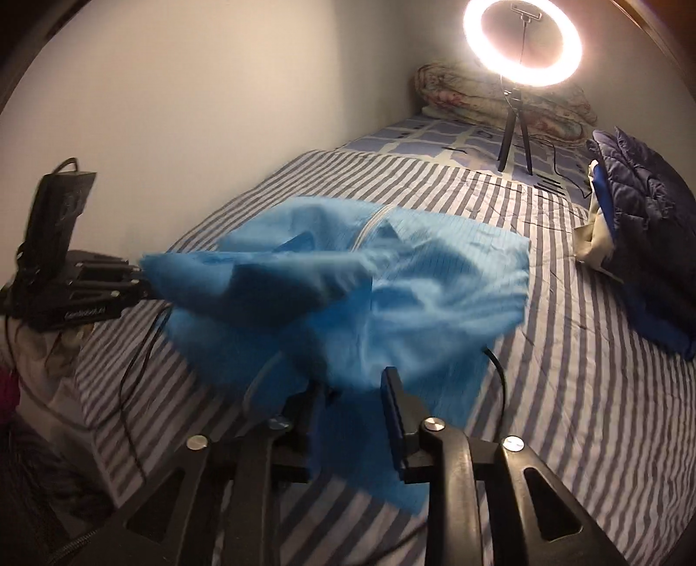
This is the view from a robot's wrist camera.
### The point at [287, 146] or the point at [567, 386], farther from camera?
1) the point at [287, 146]
2) the point at [567, 386]
1) the point at [287, 146]

### How far is the point at [393, 486] from me, looking through this camera?
1) 62.3 cm
2) 14.1 cm
3) 23.1 cm
4) 37.9 cm
2) 14.1 cm

### The point at [175, 132] vs the point at [478, 177], which is nearer the lens?
1) the point at [175, 132]
2) the point at [478, 177]
1) the point at [175, 132]

### Guess how far the point at [506, 344] is from the lens.
1) 4.2 cm
2) 9.2 cm
3) 20.1 cm
4) 1.9 cm
3) 20.1 cm

### What depth would a depth sensor at the camera report for the point at [477, 361]?
1) 9.6 cm
2) 19.1 cm
2) 19.1 cm

### If I drew a straight line from the point at [478, 177] to the point at [287, 146], how long would it be?
1) 77.2 cm
2) 43.8 cm
2) 43.8 cm

